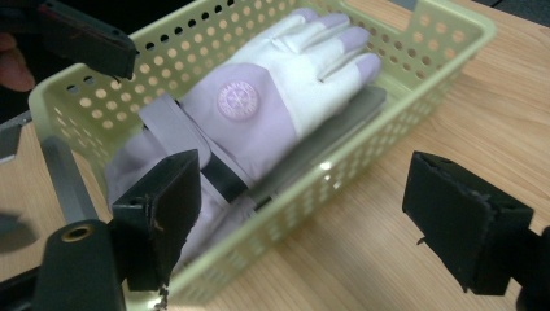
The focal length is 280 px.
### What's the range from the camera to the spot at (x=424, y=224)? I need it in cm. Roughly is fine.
9 cm

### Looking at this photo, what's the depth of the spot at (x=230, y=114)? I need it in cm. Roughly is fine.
20 cm

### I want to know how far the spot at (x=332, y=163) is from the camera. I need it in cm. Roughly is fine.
15 cm

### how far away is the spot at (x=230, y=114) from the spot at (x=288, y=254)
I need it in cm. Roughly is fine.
11 cm

